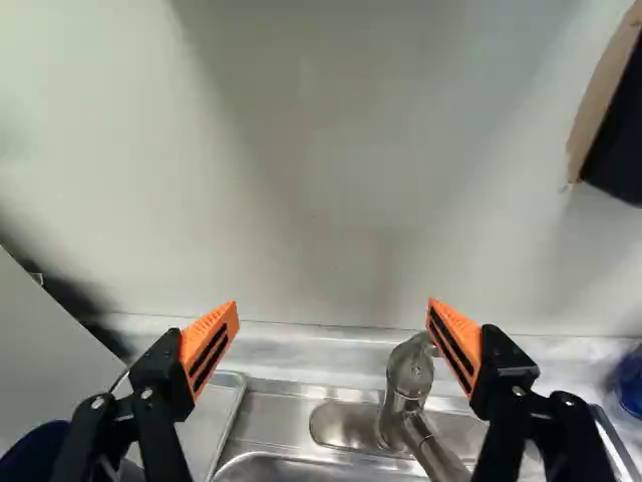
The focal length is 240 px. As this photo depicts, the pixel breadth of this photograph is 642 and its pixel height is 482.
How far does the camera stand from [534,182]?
225 millimetres

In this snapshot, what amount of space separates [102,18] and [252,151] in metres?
0.152

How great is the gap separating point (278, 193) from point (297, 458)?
369 mm

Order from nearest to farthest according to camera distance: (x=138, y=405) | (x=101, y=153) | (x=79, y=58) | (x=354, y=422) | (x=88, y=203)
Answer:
1. (x=138, y=405)
2. (x=79, y=58)
3. (x=101, y=153)
4. (x=88, y=203)
5. (x=354, y=422)

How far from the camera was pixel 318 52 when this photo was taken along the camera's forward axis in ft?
0.610

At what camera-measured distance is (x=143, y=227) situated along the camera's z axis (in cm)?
31.6

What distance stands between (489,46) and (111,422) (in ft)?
1.023

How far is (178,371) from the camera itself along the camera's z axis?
0.112 meters

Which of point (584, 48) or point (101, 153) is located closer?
point (584, 48)

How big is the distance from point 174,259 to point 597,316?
60.2 cm

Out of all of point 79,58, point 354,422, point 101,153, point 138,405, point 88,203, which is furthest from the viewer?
point 354,422

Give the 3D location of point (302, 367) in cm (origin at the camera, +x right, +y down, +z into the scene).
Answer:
(-5.1, 21.0, 42.8)

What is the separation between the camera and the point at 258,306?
393 mm

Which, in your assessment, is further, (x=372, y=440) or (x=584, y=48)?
(x=372, y=440)

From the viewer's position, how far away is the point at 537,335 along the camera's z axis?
355 millimetres

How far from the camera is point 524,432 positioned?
8.8 centimetres

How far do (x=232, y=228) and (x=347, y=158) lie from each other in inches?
6.58

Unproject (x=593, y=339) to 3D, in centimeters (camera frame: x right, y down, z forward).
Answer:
(38.5, 13.3, 34.1)

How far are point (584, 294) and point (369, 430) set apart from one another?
342 millimetres

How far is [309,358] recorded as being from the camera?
41.4 centimetres

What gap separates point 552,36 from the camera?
0.163 meters

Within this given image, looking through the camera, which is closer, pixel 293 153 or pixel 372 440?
pixel 293 153

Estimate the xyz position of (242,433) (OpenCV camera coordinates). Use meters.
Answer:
(-0.138, 0.284, 0.367)
